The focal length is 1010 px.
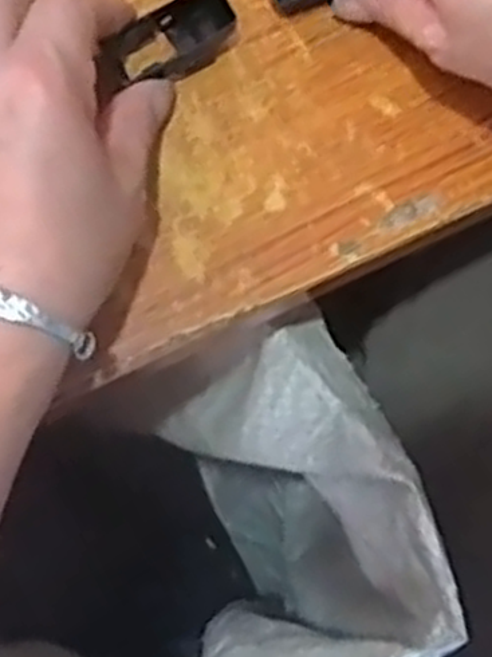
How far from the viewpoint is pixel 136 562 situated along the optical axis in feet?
2.446

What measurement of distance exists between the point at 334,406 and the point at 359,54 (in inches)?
5.38

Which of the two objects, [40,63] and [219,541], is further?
[219,541]

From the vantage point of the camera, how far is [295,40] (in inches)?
15.27

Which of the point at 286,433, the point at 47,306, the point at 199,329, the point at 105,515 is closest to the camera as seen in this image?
the point at 47,306

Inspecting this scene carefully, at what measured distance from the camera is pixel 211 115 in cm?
37.8

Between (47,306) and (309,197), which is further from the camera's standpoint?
(309,197)

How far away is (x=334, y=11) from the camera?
386 mm

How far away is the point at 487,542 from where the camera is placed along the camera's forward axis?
440 mm

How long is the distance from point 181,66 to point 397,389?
174 millimetres

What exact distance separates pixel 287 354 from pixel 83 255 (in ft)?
0.433

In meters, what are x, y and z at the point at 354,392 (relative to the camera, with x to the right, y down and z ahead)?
(0.043, 0.025, 0.417)

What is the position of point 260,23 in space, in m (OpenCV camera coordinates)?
(0.006, -0.118, 0.387)

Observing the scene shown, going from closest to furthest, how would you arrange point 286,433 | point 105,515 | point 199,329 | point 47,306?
1. point 47,306
2. point 199,329
3. point 286,433
4. point 105,515

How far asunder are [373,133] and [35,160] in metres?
0.141

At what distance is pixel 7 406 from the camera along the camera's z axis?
0.958 feet

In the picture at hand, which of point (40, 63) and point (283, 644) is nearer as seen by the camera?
point (40, 63)

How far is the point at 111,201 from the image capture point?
315 millimetres

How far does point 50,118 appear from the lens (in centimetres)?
29.9

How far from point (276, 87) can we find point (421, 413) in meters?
0.158

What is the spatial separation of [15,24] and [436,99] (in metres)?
0.162

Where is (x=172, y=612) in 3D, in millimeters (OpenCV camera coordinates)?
(-55, 204, 750)

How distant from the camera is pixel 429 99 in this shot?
387 mm
